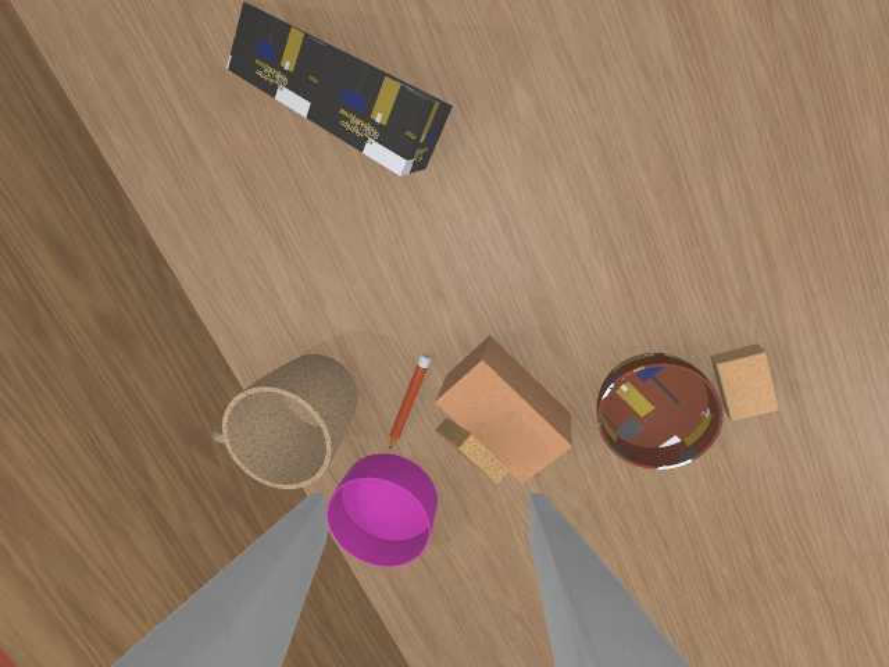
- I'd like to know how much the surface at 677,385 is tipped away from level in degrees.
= 0
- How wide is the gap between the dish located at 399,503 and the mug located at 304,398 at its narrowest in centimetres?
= 4
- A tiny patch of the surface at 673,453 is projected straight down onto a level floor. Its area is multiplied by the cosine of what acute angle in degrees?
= 85
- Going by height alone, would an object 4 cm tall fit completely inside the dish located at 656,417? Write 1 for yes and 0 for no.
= 0
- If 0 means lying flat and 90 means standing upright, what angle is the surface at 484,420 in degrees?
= 0
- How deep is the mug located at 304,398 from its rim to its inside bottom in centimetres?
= 9
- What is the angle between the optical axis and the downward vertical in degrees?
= 23
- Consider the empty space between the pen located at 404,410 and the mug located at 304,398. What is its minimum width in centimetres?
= 4
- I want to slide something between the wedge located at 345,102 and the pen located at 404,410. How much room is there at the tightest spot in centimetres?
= 16
